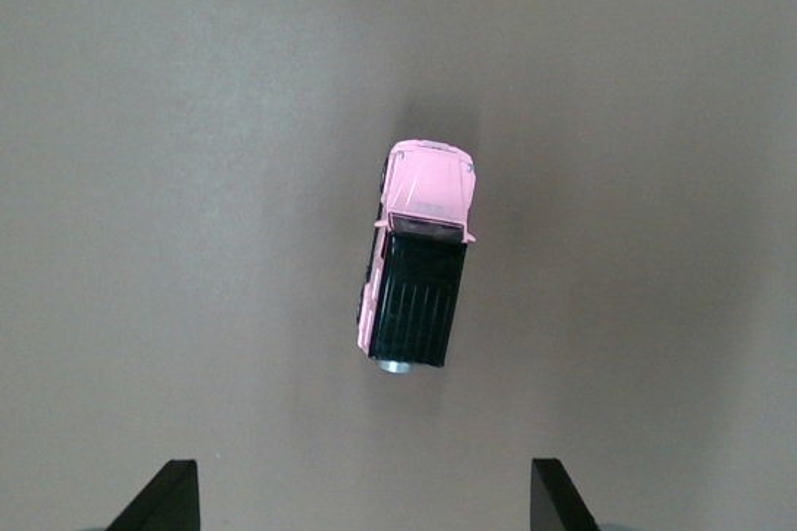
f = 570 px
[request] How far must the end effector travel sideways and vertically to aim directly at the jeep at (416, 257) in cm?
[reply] 2 cm to the right; 5 cm up
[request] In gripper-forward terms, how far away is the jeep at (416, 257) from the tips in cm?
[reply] ~14 cm
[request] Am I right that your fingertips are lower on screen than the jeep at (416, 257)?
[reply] yes
